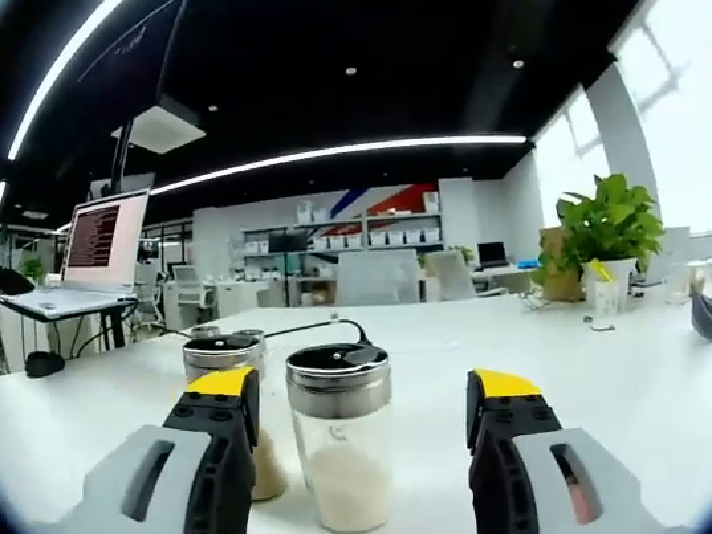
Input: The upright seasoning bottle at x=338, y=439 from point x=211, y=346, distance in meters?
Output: Roughly 0.097 m.
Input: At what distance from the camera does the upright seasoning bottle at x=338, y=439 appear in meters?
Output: Roughly 0.123 m.
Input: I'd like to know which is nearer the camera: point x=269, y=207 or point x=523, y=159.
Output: Point x=523, y=159.
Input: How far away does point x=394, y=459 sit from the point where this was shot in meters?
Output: Roughly 0.199 m.
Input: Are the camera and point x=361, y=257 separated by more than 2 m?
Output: No.
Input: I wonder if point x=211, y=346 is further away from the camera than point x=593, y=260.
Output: No.
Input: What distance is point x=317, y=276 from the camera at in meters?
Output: Roughly 5.360 m.
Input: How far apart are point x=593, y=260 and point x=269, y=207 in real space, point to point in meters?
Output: Roughly 5.477 m.
